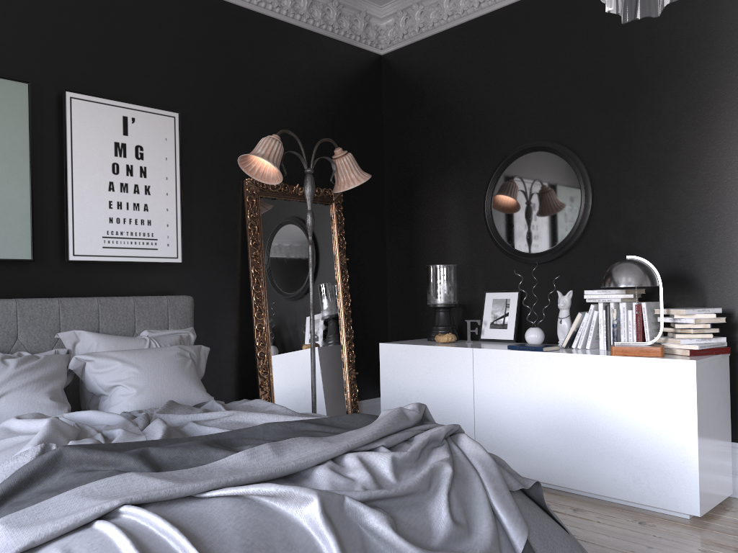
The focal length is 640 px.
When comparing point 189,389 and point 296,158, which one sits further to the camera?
point 296,158

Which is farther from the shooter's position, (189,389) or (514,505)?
(189,389)

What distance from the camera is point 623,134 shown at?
14.3 ft

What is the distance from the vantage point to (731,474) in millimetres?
3793

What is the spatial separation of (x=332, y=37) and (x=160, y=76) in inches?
68.7

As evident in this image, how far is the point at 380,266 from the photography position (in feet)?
19.5

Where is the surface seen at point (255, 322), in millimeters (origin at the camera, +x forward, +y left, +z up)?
(4809, 854, -248)

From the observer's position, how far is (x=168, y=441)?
7.73ft

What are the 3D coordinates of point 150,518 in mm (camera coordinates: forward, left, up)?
(1733, 591, -623)

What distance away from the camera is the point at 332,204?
5470mm

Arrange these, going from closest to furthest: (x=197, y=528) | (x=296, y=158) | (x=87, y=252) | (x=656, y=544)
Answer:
(x=197, y=528) < (x=656, y=544) < (x=87, y=252) < (x=296, y=158)

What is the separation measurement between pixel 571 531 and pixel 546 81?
3172 millimetres

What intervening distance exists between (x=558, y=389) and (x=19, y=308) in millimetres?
3249

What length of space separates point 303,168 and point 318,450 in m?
3.39

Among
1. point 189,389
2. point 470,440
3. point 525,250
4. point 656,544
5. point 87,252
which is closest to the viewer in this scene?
point 470,440

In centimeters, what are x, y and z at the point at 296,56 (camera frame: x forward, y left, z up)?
(530, 60, 193)

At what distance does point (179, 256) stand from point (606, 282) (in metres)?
2.82

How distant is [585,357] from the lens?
3.88 m

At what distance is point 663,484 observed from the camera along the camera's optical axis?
3.56 metres

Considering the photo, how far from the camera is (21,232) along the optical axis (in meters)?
3.77

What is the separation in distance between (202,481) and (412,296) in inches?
153

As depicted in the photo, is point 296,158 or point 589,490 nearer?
point 589,490

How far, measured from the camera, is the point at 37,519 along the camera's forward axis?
68.8 inches
